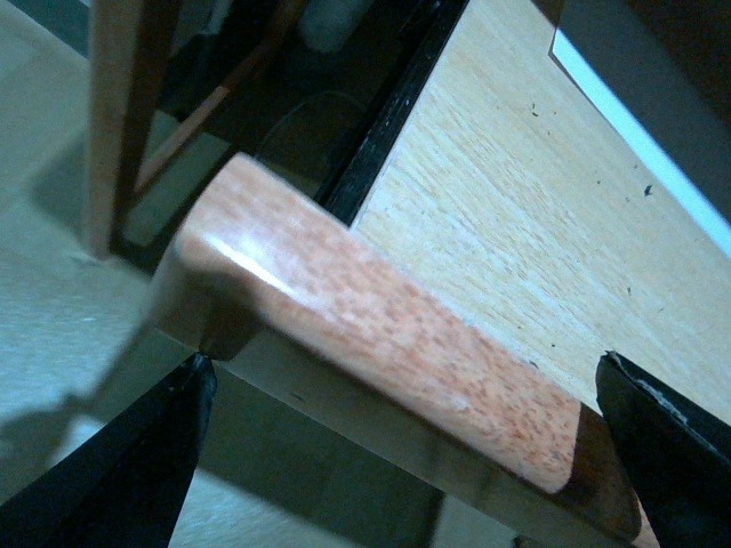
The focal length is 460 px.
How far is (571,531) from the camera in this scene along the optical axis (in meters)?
0.10

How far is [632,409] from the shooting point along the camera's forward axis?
90 millimetres

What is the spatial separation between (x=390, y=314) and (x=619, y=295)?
113 millimetres

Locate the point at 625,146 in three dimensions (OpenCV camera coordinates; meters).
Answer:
(0.111, -0.057, 0.192)

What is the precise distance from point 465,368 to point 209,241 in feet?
0.15

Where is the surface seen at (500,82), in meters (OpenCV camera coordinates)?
(0.046, -0.068, 0.155)

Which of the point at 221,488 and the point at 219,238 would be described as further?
the point at 221,488

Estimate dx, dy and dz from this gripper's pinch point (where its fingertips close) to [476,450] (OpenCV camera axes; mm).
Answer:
(11, 9, -21)

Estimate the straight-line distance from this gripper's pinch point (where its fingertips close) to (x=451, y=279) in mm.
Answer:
28

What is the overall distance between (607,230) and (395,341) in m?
0.12

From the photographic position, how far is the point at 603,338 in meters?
0.14

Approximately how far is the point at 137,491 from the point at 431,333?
0.179 feet

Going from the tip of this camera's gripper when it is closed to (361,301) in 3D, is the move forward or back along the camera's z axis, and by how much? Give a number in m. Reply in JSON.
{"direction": "back", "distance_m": 0.027}

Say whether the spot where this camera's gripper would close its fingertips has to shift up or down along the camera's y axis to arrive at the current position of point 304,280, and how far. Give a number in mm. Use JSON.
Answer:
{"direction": "up", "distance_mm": 21}

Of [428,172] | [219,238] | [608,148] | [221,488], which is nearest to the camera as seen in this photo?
[219,238]

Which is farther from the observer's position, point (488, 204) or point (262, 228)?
point (488, 204)

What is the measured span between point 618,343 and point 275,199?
12.2 cm

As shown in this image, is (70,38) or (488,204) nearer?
(488,204)

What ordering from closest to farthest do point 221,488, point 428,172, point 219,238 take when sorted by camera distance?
point 219,238 < point 428,172 < point 221,488

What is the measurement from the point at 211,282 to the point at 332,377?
0.086 feet

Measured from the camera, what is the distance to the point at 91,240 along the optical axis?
61.3 cm

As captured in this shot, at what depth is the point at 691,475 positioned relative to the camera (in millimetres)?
75

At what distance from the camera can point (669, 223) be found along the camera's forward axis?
193mm

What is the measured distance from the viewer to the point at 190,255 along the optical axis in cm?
6.9

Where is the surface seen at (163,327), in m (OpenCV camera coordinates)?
(-0.041, 0.009, 0.092)

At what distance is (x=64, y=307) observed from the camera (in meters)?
0.63

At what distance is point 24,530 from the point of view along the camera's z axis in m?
0.06
